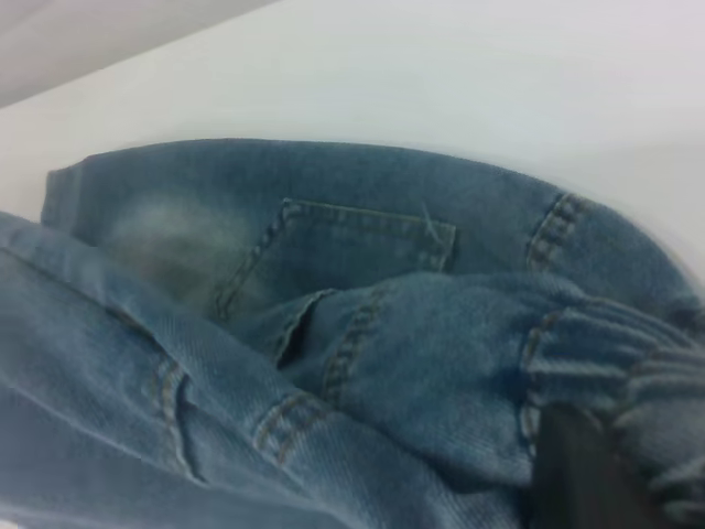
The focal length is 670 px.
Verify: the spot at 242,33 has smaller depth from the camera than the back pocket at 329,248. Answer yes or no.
no

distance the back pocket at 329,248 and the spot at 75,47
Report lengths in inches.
approximately 17.5 inches

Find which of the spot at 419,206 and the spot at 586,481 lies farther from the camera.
the spot at 419,206

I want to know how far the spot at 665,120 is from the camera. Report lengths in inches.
approximately 9.9 inches

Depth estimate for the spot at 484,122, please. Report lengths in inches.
approximately 12.0 inches

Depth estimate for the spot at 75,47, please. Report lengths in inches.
approximately 24.9 inches

